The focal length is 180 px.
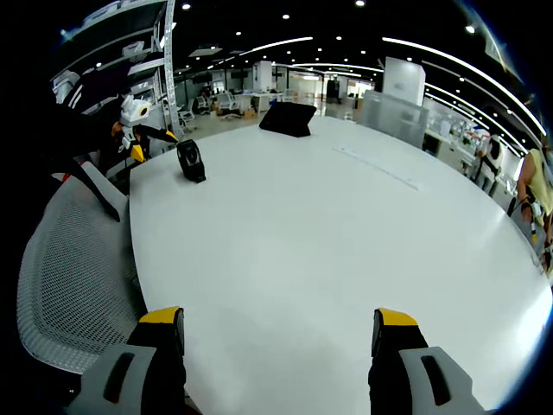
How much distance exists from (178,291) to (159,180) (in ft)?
1.134

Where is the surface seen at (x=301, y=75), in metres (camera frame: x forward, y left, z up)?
(4.498, -0.751, 4.623)

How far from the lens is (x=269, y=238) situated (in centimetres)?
25.7

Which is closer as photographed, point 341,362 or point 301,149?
point 341,362

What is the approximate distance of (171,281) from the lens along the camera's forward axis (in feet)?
0.653

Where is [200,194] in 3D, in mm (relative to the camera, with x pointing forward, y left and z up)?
(338, 156, 49)

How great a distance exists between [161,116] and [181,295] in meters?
1.480

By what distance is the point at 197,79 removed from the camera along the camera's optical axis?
398.1cm

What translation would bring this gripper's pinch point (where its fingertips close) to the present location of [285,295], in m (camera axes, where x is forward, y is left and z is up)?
(0.069, -0.004, -0.023)

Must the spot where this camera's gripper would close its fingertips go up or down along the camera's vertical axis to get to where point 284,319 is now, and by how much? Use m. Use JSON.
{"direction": "down", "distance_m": 0.043}

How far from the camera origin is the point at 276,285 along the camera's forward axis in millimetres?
203

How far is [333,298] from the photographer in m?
0.189

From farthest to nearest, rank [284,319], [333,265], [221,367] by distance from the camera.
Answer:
1. [333,265]
2. [284,319]
3. [221,367]

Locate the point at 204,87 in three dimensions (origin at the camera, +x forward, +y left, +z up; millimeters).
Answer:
(4263, 2308, 4115)

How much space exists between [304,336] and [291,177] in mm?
304

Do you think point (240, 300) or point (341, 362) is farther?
point (240, 300)

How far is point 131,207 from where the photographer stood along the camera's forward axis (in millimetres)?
321

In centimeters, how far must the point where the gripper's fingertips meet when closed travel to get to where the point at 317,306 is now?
7.7

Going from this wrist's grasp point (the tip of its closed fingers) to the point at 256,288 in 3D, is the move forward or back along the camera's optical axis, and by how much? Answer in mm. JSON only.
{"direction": "forward", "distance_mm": 75}

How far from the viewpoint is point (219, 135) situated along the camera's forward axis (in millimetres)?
644

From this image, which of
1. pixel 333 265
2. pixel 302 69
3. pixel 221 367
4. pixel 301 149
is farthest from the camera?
pixel 302 69

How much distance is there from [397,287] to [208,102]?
226.87 inches

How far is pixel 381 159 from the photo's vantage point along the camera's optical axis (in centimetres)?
48.5

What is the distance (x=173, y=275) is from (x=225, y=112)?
491.5 centimetres

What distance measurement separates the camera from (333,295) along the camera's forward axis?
0.192 m

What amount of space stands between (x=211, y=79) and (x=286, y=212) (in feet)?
20.510

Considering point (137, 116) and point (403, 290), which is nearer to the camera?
point (403, 290)
